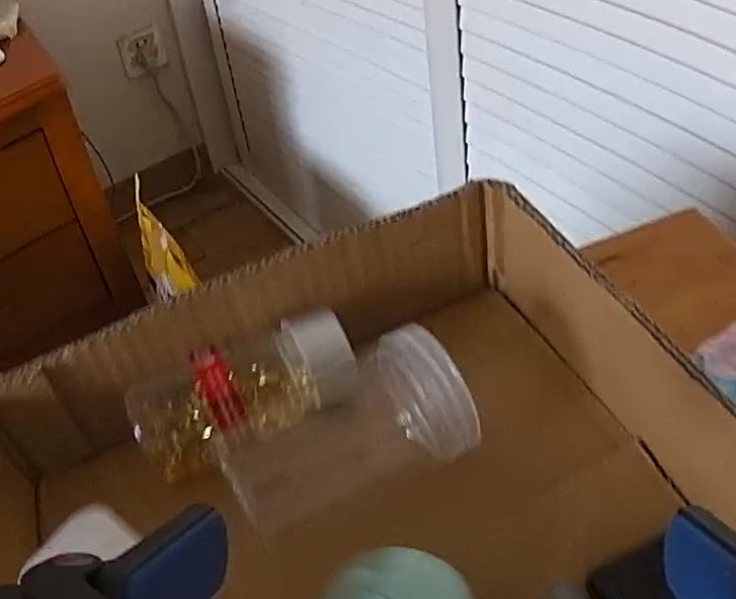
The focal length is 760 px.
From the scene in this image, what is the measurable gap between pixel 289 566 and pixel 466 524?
0.227 ft

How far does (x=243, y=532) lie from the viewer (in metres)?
0.29

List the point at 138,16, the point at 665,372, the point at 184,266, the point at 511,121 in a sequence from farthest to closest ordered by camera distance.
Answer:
the point at 138,16 → the point at 184,266 → the point at 511,121 → the point at 665,372

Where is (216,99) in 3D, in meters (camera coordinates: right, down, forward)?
(-0.309, -0.400, 1.461)

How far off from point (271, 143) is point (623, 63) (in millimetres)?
940

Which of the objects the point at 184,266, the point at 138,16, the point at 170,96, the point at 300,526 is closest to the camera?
the point at 300,526

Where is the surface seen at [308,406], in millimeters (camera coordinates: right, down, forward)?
(-25, 44, 309)

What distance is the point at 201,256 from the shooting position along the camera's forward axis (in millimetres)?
1396

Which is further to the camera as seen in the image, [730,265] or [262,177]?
[262,177]

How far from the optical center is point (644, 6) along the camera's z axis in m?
0.47

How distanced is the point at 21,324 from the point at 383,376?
920 millimetres

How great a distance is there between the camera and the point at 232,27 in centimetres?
128.2

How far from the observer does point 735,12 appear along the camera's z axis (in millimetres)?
409

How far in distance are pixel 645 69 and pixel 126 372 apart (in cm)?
40.9

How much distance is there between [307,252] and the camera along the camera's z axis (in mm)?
313

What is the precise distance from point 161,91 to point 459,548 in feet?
4.38

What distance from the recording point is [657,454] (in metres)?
0.27

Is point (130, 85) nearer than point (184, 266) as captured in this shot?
No

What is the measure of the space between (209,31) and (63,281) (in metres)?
0.59

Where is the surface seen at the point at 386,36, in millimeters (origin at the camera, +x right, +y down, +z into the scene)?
(17, -305, 839)

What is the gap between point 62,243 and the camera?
1023mm

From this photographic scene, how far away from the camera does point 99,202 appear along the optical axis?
1.03 m

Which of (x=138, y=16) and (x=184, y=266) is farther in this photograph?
(x=138, y=16)
